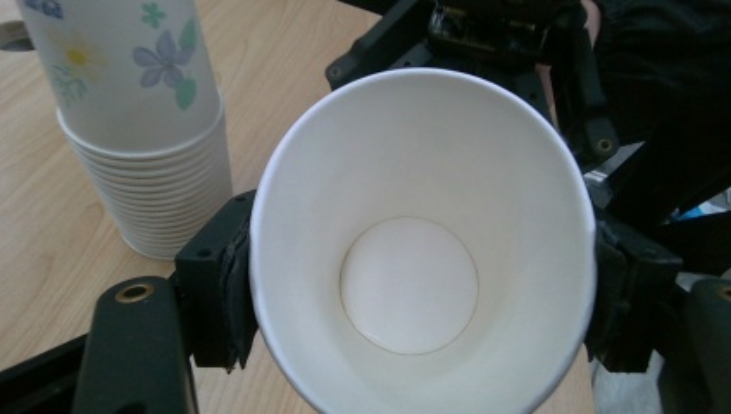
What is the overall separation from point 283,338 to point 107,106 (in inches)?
5.22

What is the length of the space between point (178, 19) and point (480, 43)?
122mm

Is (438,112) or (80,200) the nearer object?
(438,112)

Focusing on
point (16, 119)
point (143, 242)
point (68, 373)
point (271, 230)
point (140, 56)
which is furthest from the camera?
point (16, 119)

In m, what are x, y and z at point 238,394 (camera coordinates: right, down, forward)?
(-0.068, 0.101, 0.201)

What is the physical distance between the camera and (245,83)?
0.353m

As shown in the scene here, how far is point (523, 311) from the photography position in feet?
0.294

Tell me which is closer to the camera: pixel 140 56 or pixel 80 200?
pixel 140 56

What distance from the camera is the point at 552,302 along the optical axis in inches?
3.24

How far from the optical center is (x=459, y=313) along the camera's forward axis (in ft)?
0.381

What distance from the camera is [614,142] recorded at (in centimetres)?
14.0

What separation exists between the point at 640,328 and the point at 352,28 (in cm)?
45.6

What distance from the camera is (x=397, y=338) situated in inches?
4.57

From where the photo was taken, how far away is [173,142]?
17.0 centimetres

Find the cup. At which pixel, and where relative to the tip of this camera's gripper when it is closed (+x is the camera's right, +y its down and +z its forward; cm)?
(414,173), offset (0.5, -1.7, -0.2)

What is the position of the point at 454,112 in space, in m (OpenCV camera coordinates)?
(0.022, -0.023, 0.091)

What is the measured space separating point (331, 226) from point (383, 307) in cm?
3.3

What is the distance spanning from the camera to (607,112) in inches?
5.64
